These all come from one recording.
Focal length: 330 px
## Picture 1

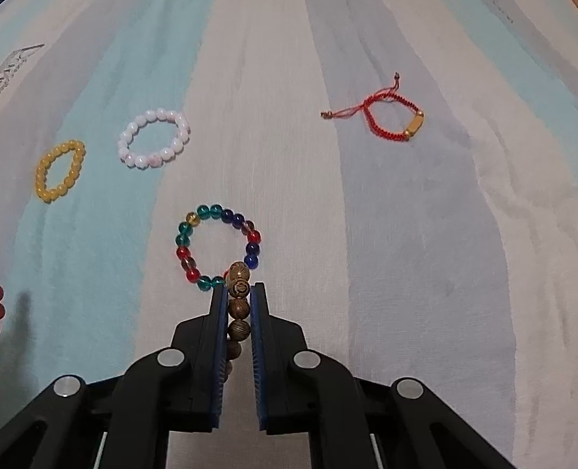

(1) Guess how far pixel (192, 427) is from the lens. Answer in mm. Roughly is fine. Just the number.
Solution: 63
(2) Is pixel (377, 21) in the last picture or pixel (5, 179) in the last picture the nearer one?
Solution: pixel (5, 179) in the last picture
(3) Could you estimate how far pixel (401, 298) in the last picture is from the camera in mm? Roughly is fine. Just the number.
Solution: 230
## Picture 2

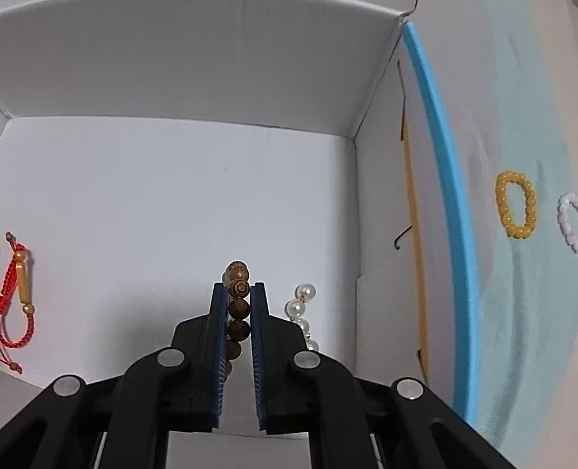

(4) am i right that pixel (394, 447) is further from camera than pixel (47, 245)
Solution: no
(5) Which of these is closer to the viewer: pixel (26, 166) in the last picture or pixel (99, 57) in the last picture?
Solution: pixel (99, 57) in the last picture
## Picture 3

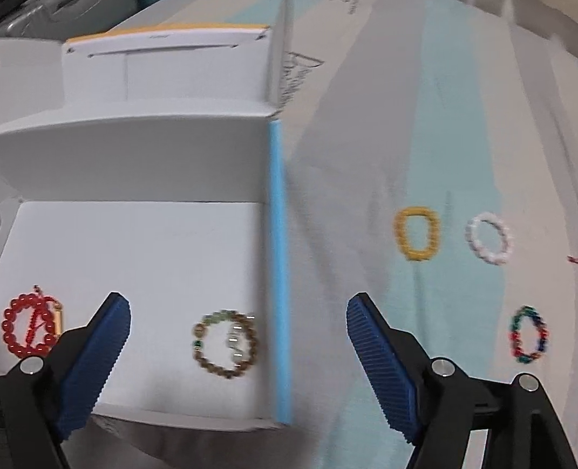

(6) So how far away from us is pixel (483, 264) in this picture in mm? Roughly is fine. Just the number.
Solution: 341
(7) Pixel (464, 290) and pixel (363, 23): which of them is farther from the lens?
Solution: pixel (363, 23)
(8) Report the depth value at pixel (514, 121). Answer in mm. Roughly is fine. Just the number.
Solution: 526
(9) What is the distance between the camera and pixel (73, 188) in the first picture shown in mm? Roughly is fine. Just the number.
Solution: 258
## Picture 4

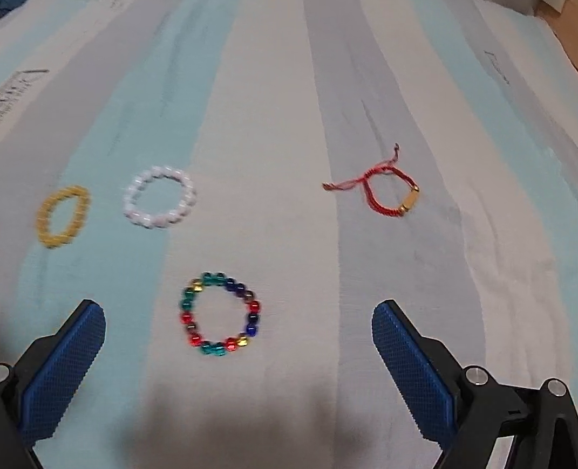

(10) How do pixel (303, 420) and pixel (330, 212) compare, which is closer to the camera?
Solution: pixel (303, 420)
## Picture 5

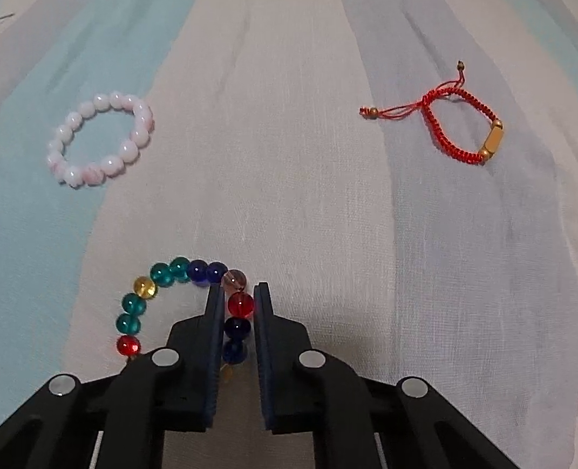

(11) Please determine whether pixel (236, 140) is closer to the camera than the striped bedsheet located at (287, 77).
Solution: yes
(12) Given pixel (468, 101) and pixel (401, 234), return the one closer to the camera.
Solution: pixel (401, 234)
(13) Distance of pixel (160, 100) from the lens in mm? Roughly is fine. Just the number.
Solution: 191
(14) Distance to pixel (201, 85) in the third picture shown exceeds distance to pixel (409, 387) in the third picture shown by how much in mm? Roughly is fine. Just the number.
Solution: 375
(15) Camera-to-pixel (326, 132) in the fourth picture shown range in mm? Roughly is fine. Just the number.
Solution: 382
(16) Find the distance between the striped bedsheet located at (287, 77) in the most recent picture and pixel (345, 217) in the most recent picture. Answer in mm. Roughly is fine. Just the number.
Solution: 108
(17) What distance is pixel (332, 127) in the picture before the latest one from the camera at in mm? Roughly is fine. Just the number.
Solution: 390
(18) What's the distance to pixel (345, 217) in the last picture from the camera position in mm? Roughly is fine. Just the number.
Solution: 161
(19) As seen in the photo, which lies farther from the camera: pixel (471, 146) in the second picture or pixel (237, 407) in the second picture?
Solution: pixel (471, 146) in the second picture
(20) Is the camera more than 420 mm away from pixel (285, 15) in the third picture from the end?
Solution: no
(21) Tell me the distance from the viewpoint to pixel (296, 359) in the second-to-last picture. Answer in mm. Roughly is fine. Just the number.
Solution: 241
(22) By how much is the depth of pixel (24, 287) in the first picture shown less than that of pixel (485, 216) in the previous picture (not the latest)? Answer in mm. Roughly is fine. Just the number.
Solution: 125
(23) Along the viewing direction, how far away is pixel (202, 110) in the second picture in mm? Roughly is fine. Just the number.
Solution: 234
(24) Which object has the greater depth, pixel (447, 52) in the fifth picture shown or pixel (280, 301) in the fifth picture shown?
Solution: pixel (447, 52) in the fifth picture shown
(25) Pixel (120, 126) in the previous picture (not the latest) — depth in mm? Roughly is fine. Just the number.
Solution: 353
